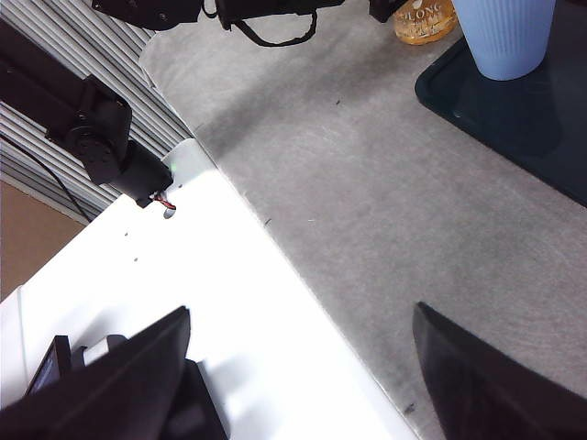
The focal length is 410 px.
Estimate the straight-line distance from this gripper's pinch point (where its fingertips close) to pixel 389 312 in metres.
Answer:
0.218

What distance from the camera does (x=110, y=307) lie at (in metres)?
0.488

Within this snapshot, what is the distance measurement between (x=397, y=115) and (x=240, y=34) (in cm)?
34.2

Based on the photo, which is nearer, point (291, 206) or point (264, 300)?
point (264, 300)

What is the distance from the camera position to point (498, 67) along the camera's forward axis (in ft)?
1.164

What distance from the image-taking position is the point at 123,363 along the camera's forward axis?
0.087 metres

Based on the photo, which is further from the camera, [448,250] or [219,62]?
[219,62]

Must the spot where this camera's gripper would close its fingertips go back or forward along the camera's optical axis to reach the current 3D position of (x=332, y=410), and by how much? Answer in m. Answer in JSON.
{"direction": "forward", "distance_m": 0.189}

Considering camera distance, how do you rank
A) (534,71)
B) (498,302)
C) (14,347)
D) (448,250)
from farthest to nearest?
(14,347) → (534,71) → (448,250) → (498,302)

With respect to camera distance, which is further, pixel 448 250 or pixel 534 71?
pixel 534 71

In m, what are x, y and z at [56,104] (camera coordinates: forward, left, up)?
(0.397, 0.233, 0.110)

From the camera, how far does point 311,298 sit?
1.198 ft

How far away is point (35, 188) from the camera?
127.4 cm

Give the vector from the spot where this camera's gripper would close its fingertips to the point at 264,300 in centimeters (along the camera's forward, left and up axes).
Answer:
(26.5, 3.5, -4.7)

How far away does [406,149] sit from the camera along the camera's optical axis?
0.389 m

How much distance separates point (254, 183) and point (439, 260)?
22.8cm

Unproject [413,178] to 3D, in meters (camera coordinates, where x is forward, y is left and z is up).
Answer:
(0.371, -0.101, 0.036)

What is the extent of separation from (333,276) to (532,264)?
0.153 meters

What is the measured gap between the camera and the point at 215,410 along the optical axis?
36.0 cm

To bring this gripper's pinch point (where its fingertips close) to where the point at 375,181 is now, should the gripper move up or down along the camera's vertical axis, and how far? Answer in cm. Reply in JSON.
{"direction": "up", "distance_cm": 6.5}

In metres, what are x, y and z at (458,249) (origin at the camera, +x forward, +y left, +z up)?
(0.322, -0.122, -0.024)

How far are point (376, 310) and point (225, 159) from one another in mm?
280

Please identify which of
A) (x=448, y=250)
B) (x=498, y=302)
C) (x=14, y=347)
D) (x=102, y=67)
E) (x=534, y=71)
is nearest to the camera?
(x=498, y=302)

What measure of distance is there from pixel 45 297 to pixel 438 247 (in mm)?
517

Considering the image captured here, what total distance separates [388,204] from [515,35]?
16.3cm

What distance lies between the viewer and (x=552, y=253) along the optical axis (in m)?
0.289

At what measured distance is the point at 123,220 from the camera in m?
0.557
